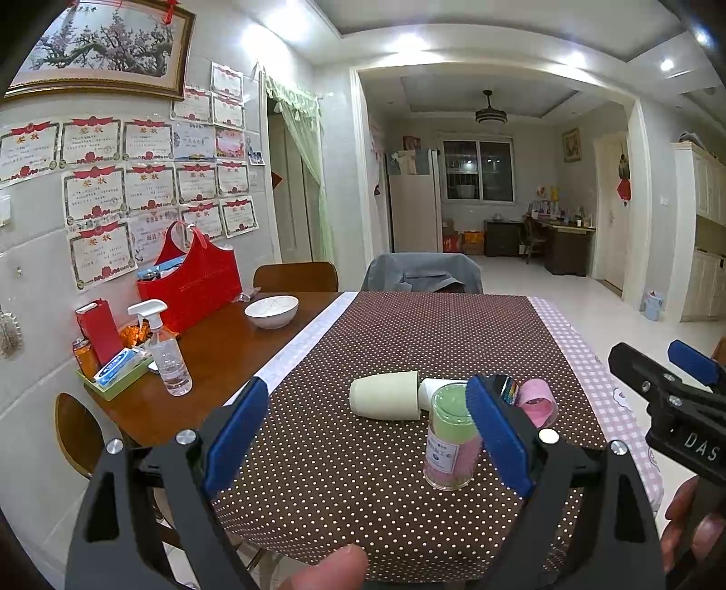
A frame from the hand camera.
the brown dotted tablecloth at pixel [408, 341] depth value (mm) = 659
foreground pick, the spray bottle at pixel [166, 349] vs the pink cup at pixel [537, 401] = pink cup
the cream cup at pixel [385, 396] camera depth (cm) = 39
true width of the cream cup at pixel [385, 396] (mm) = 73
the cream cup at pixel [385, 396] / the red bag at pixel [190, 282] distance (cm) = 79
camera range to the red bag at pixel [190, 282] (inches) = 33
